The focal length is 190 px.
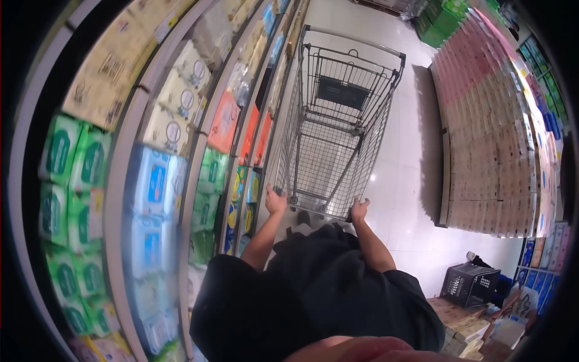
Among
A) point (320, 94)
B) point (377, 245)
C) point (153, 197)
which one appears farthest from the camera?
point (320, 94)

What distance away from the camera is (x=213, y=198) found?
2.568 ft

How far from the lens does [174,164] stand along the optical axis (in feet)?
1.493

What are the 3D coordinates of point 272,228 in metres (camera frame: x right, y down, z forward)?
(-0.061, 0.159, 0.585)

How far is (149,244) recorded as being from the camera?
36.5 centimetres

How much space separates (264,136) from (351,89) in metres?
0.683

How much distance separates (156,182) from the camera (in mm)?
389

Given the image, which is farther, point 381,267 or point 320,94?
point 320,94

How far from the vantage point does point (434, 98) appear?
4.621ft

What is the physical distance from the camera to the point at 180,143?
1.511 feet

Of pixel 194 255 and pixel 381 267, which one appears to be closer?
pixel 381 267

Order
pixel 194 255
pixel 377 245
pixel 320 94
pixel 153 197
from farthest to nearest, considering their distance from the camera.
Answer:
1. pixel 320 94
2. pixel 194 255
3. pixel 377 245
4. pixel 153 197

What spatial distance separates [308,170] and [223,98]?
1.951 ft

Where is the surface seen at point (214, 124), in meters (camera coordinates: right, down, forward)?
(-0.305, -0.216, 0.669)

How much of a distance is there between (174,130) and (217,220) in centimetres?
51.7

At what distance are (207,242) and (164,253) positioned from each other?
34.4 centimetres

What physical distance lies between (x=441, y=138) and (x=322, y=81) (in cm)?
146.1

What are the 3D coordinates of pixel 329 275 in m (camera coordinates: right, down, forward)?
(0.066, 0.168, 0.289)

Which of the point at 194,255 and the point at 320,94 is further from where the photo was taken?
the point at 320,94

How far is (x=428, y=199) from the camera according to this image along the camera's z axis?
4.412ft

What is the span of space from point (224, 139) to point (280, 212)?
42.0cm

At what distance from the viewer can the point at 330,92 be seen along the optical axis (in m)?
0.907

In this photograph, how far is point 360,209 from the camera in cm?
66.8
